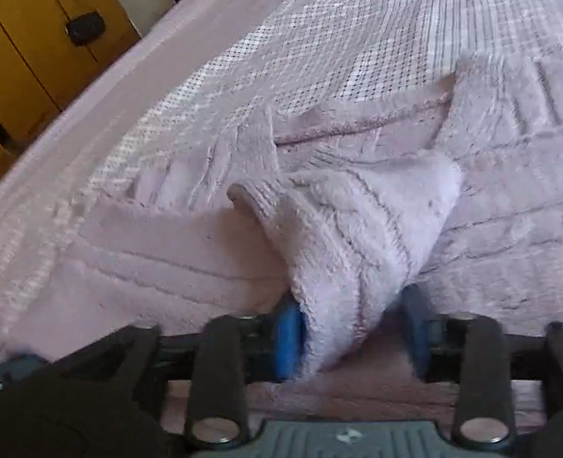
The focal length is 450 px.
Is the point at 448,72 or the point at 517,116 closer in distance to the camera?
the point at 517,116

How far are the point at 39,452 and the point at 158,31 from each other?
3.730 feet

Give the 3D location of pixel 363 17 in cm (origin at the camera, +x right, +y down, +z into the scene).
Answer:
(7.8, -21.1, 41.6)

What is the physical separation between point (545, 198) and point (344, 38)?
0.300 m

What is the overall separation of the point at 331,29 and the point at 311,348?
39.5 centimetres

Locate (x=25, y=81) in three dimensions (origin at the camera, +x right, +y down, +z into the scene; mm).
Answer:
(-1321, -689, 1945)

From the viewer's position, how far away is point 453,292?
0.476 ft

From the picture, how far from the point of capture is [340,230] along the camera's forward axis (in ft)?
0.443

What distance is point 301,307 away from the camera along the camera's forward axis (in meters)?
0.122

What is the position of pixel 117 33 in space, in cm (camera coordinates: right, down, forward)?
(-103.4, -113.9, 245.0)

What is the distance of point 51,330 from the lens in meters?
0.275

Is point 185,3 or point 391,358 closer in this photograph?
point 391,358

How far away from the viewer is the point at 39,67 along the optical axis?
2013mm

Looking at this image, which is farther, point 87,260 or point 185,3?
point 185,3

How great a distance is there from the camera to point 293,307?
0.387 feet

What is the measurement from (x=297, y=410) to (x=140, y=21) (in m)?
2.887

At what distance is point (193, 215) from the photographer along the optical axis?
11.33 inches

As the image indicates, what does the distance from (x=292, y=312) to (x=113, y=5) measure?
112.75 inches

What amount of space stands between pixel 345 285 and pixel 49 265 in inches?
13.50

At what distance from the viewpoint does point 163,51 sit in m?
0.837

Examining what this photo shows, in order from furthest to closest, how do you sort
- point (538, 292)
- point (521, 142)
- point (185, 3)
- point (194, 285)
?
point (185, 3) > point (194, 285) > point (521, 142) > point (538, 292)

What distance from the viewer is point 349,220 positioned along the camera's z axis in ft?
0.442

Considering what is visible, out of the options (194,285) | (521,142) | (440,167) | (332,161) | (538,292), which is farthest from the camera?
(332,161)
